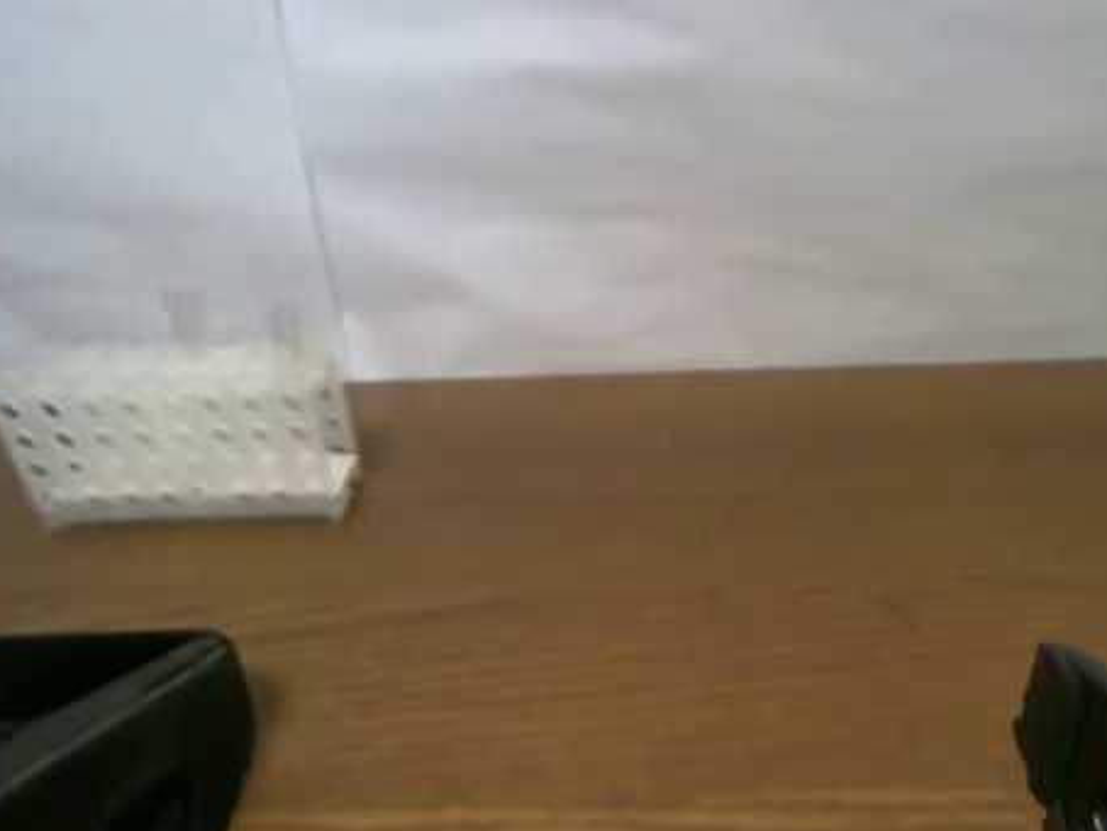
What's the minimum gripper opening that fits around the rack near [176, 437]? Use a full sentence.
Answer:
The real-world width of the rack near [176, 437] is close to 10.2 centimeters.
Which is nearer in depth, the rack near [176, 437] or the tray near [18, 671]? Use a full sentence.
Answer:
Depth-wise, of the rack near [176, 437] and the tray near [18, 671], the nearer is the tray.
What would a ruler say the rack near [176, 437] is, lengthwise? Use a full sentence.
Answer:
The longest measurement of the rack near [176, 437] is around 18.1 centimeters.
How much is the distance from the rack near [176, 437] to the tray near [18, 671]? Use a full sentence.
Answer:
The straight-line distance between the rack near [176, 437] and the tray near [18, 671] is 15.0 centimeters.
